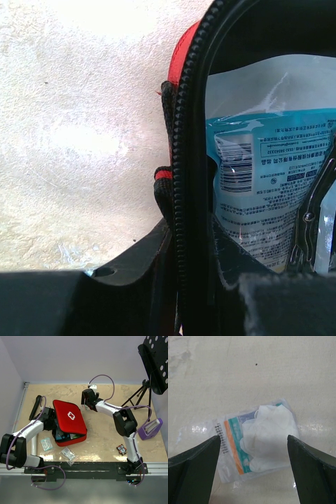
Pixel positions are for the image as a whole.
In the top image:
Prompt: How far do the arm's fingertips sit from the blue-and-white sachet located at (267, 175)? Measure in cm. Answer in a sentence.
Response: The blue-and-white sachet located at (267, 175) is located 4.5cm from the end effector's fingertips.

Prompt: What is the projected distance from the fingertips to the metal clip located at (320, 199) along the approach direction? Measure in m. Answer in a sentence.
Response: Moving straight along its axis, the tool tip reaches the level of the metal clip located at (320, 199) after 0.011m.

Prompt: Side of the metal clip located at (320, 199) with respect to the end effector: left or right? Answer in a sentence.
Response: To line up with the metal clip located at (320, 199), the gripper must shift right.

